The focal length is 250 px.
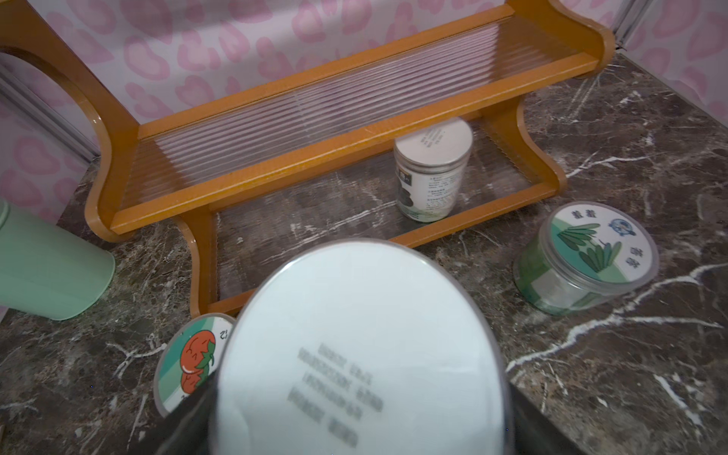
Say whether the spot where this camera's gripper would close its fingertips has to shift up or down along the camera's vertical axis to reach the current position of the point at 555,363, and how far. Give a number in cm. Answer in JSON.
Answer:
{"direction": "down", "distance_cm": 7.8}

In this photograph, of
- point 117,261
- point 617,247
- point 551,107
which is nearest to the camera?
point 617,247

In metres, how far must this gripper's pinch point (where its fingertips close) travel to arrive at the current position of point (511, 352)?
0.246

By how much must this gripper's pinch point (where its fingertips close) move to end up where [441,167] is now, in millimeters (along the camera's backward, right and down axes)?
(-159, 85, -106)

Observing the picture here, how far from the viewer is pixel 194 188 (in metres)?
0.228

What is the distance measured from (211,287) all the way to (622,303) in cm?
48.2

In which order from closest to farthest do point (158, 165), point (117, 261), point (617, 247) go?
point (617, 247)
point (158, 165)
point (117, 261)

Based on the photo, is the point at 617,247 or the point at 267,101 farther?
the point at 267,101

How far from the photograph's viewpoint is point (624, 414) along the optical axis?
23.0 centimetres

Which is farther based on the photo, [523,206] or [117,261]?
[117,261]

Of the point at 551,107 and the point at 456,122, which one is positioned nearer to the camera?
the point at 456,122

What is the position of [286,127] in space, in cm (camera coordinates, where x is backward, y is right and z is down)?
(-25.6, -7.0, -9.3)

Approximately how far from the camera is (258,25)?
443 millimetres

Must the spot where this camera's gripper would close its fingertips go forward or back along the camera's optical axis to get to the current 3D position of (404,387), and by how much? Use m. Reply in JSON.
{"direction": "back", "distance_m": 0.029}

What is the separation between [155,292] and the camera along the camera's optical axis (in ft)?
1.190

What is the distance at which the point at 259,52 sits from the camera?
18.63 inches

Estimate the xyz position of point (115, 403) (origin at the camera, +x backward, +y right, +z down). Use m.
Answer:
(-0.294, -0.278, 0.192)

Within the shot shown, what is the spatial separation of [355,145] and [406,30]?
40.7 centimetres

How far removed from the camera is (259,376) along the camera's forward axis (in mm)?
70

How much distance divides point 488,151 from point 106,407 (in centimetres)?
59.4

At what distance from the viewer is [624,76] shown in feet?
1.477

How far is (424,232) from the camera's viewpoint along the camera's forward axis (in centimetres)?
32.3

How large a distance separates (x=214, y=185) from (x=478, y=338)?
0.760 ft

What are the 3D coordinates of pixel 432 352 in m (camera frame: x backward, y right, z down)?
(-0.069, 0.021, 0.032)

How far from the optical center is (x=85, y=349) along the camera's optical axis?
333 mm

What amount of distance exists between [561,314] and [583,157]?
242mm

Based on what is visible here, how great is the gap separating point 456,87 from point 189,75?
0.501 metres
